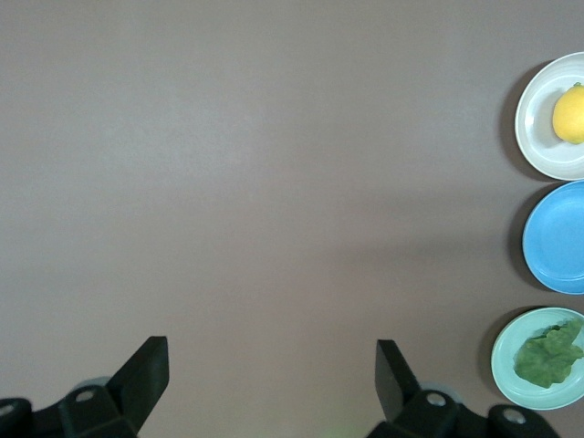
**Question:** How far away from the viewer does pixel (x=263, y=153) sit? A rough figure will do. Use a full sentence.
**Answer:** The camera is separated from pixel (x=263, y=153) by 60 cm.

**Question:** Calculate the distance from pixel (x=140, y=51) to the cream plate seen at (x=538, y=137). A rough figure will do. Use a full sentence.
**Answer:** The cream plate seen at (x=538, y=137) lies at a distance from pixel (x=140, y=51) of about 67 cm.

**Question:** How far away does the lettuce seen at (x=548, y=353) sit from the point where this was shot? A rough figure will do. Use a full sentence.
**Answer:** From the viewpoint of this photo, the lettuce seen at (x=548, y=353) is 63 cm away.

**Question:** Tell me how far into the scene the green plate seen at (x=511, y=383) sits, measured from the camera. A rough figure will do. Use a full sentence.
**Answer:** The scene depth at the green plate seen at (x=511, y=383) is 65 cm.

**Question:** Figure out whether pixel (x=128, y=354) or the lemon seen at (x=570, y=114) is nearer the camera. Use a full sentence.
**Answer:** Of the lemon seen at (x=570, y=114) and pixel (x=128, y=354), the lower depth value goes to the lemon seen at (x=570, y=114).

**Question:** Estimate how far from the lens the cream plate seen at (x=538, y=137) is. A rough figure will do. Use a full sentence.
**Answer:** The z-distance from the camera to the cream plate seen at (x=538, y=137) is 58 cm.

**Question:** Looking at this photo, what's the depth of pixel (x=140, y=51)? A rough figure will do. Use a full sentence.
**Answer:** Pixel (x=140, y=51) appears at a camera distance of 57 cm.

